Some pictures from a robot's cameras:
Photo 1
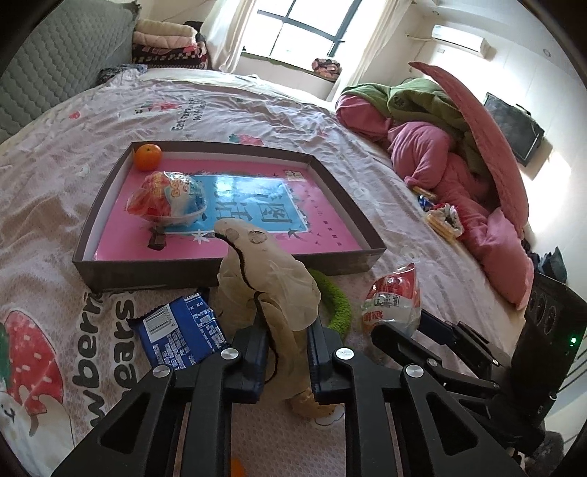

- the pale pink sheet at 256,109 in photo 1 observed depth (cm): 57
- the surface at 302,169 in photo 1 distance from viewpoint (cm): 38
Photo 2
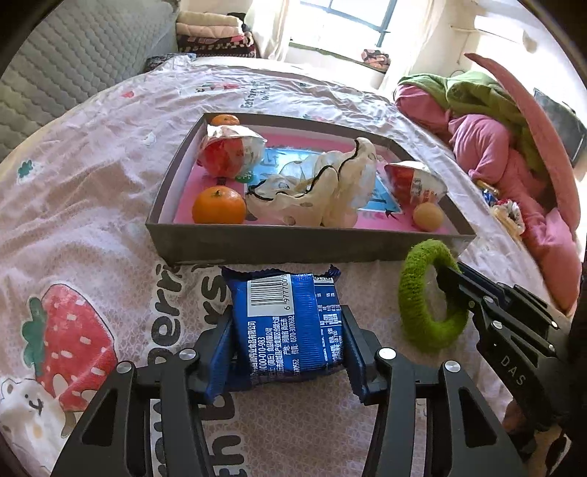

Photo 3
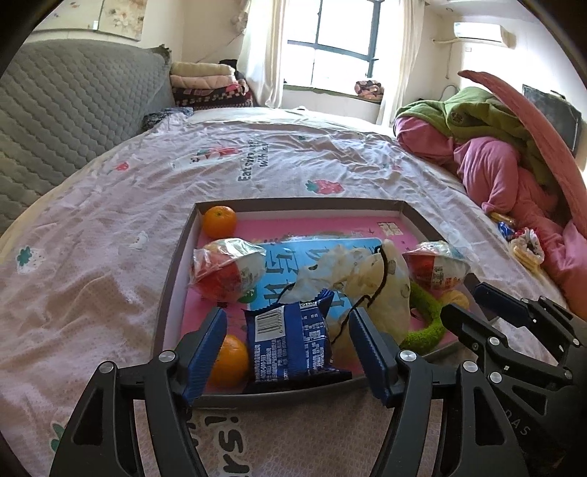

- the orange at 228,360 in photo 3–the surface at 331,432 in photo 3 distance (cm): 8
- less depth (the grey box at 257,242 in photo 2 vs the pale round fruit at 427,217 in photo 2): grey box
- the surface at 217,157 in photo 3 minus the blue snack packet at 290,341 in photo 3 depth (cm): 32
